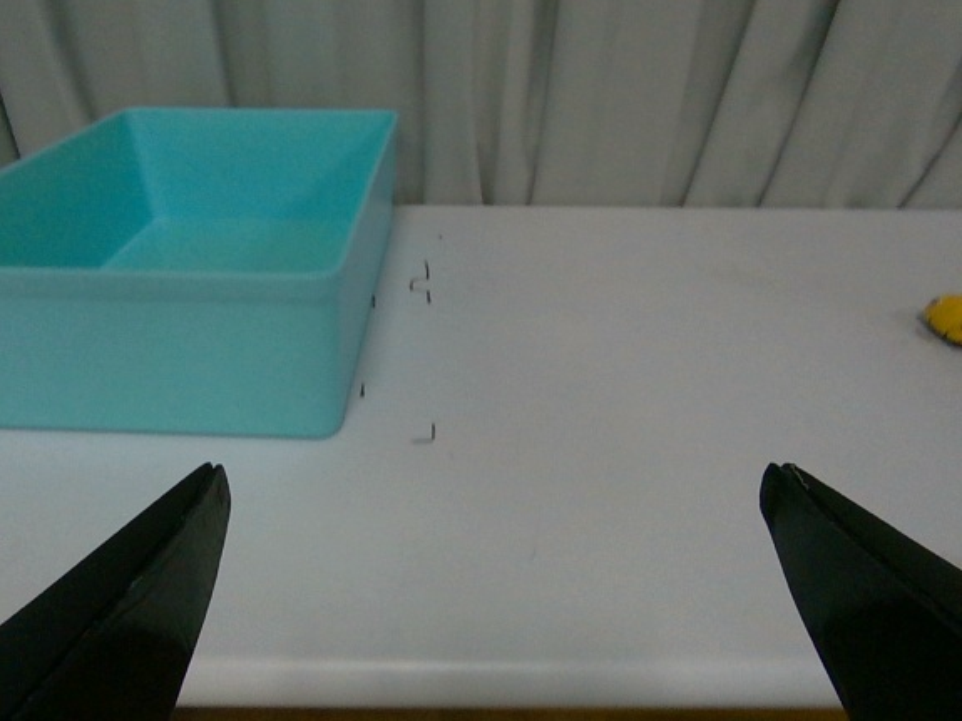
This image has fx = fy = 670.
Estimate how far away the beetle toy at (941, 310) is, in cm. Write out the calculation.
Physical span ≈ 3.1 cm
Edge pixels: (941, 296), (941, 338)
Span in pixels = 338 - 296 = 42 px
Depth = focal length · physical span / span in pixels = 670 · 3.1 / 42 = 49.5 cm
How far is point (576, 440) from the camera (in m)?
0.375
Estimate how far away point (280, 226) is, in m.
0.619
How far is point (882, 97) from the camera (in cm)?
57.2
